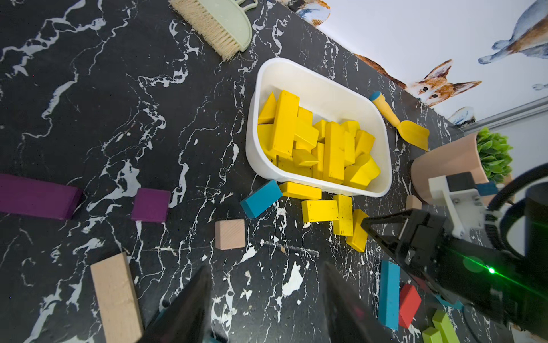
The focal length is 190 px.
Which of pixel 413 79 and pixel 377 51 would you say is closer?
pixel 377 51

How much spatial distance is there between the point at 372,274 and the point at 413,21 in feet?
1.65

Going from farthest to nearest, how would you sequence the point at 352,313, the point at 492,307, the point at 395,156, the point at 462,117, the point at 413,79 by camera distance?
the point at 462,117 > the point at 413,79 > the point at 395,156 > the point at 492,307 > the point at 352,313

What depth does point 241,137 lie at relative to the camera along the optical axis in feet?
0.93

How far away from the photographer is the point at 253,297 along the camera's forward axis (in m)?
0.23

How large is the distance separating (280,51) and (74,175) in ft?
1.16

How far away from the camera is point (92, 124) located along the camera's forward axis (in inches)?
8.30

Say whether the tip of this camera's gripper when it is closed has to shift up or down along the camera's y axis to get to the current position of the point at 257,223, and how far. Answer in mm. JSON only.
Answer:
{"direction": "down", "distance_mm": 20}

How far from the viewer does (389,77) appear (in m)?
0.55

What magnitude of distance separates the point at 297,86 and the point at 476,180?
0.34 meters

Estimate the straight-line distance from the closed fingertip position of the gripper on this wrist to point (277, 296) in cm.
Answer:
18.5

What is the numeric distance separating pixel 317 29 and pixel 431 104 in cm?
46.3

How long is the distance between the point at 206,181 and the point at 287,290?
0.564ft

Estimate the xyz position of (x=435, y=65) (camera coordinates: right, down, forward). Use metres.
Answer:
(0.441, -0.250, 0.503)

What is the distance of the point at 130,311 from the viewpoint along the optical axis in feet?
0.57

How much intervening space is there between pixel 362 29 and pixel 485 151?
34.5cm

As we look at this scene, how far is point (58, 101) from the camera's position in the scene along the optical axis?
0.20 meters

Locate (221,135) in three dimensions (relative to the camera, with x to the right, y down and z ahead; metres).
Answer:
(-0.066, -0.042, 0.272)

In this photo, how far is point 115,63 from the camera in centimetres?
23.7

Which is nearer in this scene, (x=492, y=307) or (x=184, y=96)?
(x=492, y=307)

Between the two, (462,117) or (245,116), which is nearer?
(245,116)

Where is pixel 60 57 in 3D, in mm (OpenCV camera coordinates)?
(-232, -115, 214)

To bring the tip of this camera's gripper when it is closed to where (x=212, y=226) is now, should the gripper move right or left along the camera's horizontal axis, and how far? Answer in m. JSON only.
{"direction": "left", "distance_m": 0.069}

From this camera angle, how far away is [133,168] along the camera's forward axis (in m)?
0.22

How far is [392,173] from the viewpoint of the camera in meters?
0.42

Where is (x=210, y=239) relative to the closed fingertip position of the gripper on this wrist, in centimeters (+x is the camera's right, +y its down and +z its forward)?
(-7.0, 3.1, 13.6)

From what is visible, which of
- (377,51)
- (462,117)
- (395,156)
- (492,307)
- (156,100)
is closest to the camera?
(492,307)
